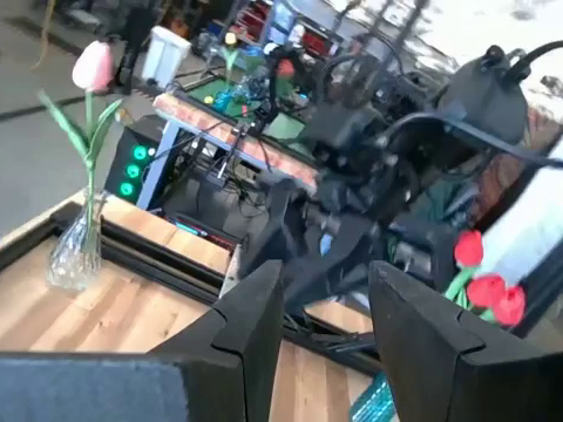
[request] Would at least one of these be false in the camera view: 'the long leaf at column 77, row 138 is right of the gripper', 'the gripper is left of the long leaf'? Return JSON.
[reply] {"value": "yes"}
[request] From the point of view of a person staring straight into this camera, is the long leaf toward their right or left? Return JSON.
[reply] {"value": "right"}
